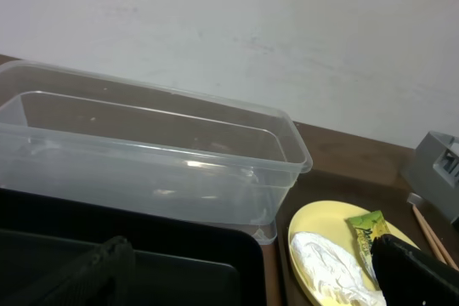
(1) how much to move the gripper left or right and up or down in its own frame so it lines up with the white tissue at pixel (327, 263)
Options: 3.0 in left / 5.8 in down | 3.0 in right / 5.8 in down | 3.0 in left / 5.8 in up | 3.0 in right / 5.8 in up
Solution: 3.0 in right / 5.8 in down
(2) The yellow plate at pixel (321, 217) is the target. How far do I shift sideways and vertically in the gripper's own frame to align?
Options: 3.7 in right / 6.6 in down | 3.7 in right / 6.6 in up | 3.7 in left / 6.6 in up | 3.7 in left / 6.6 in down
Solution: 3.7 in right / 6.6 in down
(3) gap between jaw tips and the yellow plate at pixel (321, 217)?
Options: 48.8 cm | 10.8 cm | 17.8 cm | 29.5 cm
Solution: 29.5 cm
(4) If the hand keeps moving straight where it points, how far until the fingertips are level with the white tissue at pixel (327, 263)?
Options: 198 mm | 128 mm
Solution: 128 mm
